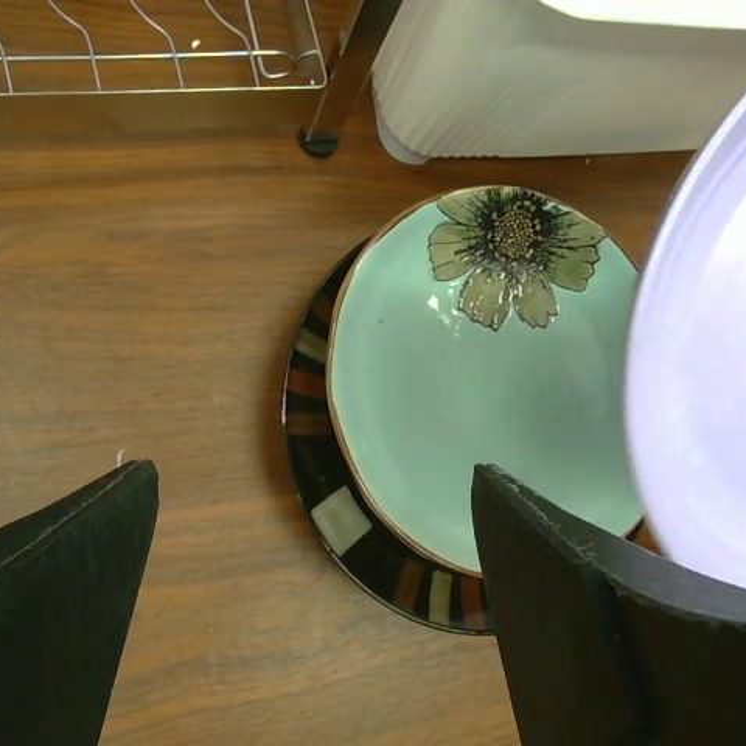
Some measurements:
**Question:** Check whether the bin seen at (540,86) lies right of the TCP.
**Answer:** yes

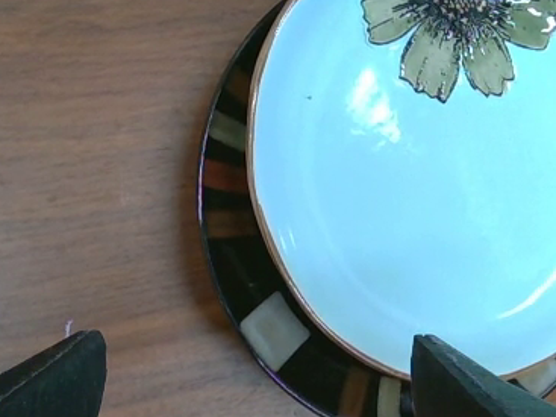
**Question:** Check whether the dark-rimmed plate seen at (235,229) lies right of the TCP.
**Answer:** no

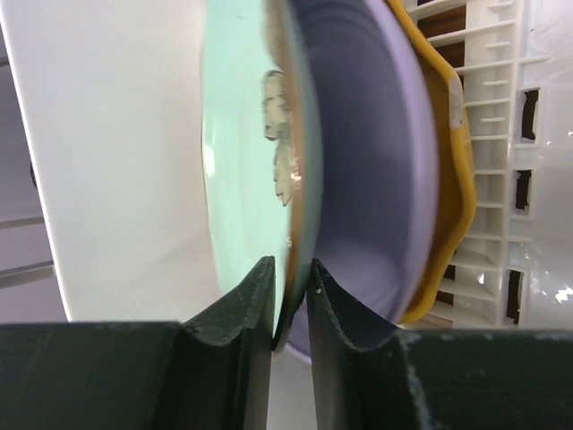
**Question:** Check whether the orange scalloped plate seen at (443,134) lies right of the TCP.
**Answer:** yes

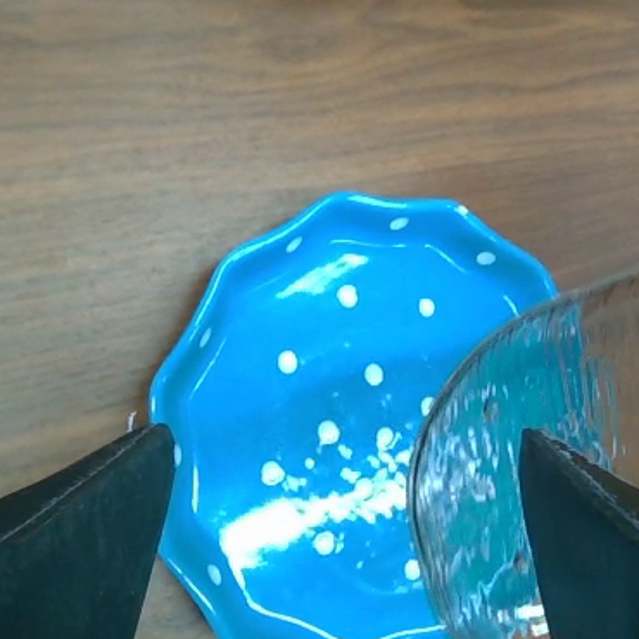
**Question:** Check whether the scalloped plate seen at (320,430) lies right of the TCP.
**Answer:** no

